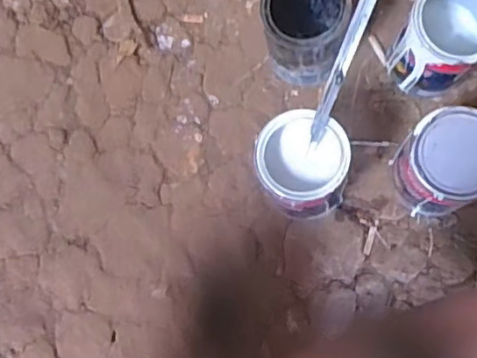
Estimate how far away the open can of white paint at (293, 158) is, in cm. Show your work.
Endpoints: (302, 108), (302, 219)
Physical span ≈ 14.0 cm
Span in the image = 219 - 108 = 111 px
Focal length ≈ 580 px
Depth = focal length · physical span / span in the image = 580 · 14.0 / 111 = 73.2 cm
